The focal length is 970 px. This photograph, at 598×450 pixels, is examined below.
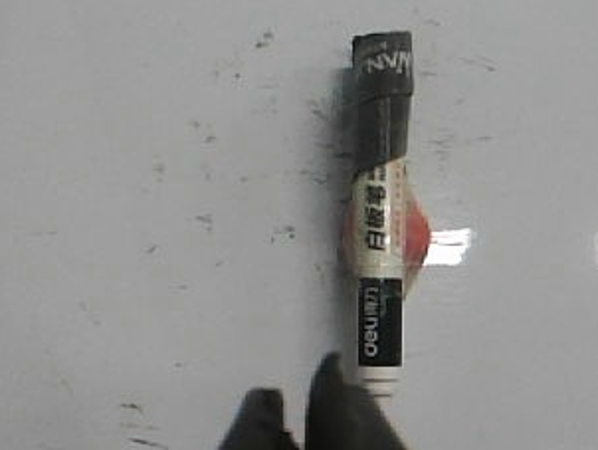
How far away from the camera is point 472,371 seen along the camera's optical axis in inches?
13.23

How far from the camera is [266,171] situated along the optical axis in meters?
0.343

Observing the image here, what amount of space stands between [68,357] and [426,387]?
125 mm

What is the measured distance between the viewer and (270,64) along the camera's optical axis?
347mm

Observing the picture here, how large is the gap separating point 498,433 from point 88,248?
15.7 cm

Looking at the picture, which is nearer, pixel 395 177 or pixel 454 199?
pixel 395 177

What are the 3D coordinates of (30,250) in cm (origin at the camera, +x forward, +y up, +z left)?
(34.4, -0.9, 9.5)

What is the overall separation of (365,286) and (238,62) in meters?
0.100

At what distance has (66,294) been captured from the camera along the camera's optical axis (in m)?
0.342

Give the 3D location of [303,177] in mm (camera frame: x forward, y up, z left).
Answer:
(342, 17, -2)

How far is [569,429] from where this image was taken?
0.333 m

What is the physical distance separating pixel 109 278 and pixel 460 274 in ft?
0.404

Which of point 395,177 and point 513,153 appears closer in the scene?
point 395,177

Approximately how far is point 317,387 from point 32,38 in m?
0.271

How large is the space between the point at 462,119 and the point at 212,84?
0.090 metres

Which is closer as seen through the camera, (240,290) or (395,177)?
(395,177)

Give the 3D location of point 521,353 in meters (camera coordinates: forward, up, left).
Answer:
(0.336, -0.045, -0.077)

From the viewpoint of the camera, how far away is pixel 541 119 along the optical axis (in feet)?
1.124

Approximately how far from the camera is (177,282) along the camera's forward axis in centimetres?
34.1

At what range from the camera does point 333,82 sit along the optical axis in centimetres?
34.6

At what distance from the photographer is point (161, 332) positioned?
34.0 centimetres
